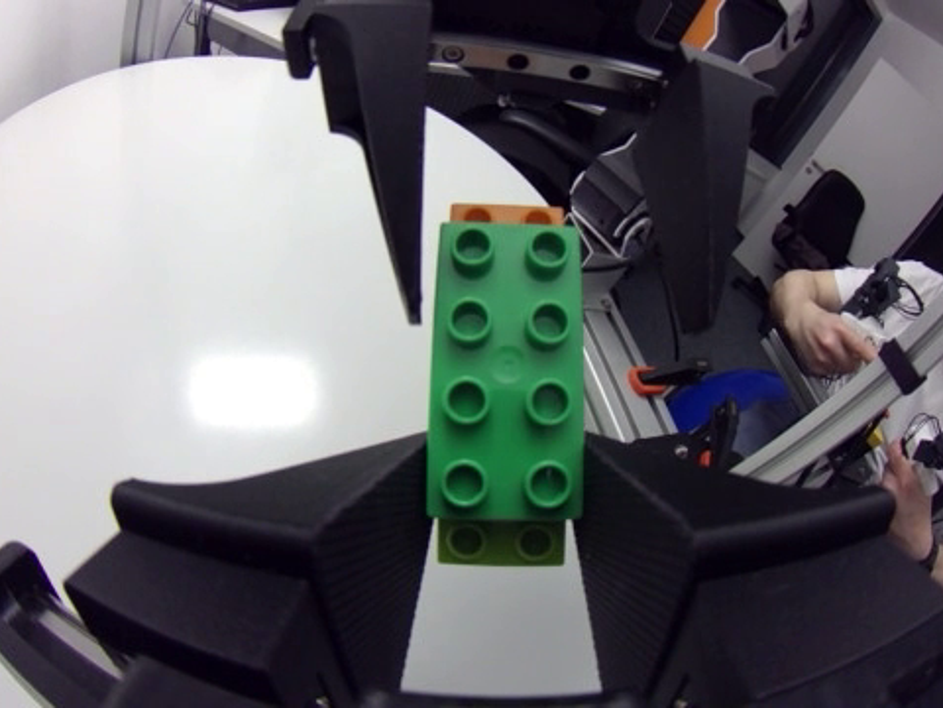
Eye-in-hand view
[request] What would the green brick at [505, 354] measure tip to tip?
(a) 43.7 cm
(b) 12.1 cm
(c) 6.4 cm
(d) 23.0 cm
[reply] c
